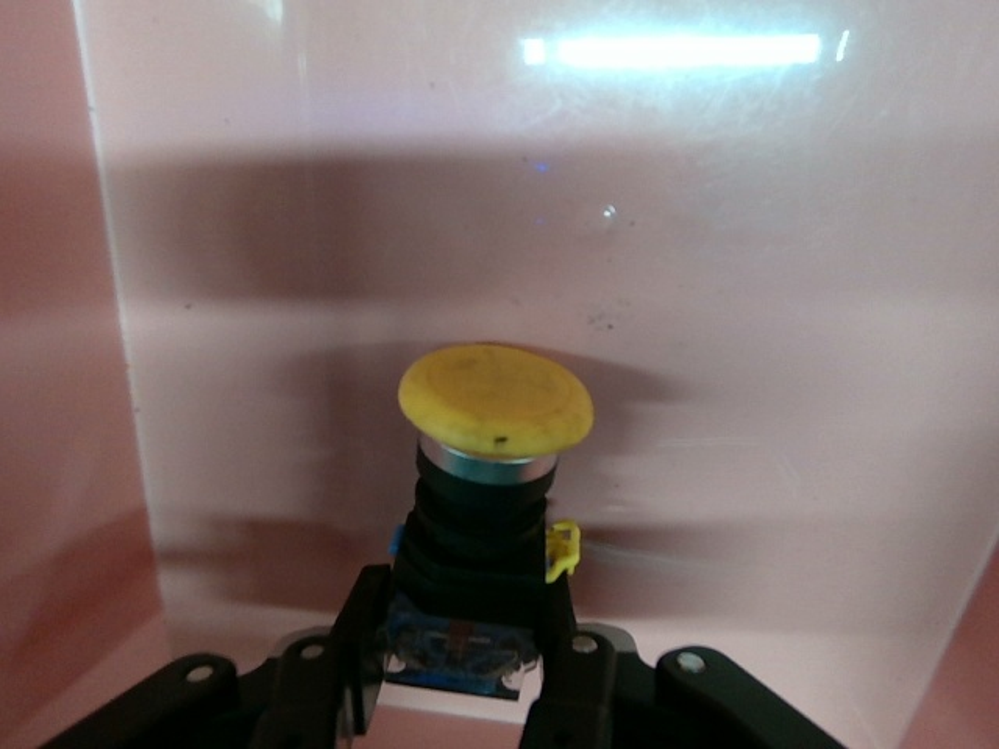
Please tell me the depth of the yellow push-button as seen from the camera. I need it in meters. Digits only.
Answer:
0.122
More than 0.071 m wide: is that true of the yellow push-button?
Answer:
No.
